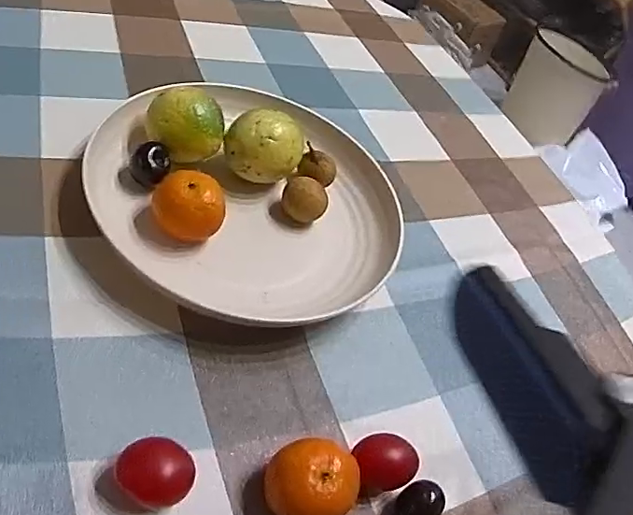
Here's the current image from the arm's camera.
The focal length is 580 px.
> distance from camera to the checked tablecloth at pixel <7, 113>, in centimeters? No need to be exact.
35 cm.
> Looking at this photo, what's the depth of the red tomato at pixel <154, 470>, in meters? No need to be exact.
0.22 m.
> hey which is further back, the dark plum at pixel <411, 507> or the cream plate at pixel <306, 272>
The cream plate.
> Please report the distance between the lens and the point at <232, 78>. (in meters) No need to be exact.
0.47 m.
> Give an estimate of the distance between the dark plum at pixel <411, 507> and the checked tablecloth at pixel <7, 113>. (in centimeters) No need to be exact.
35 cm.
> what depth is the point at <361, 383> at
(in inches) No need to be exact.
13 in.
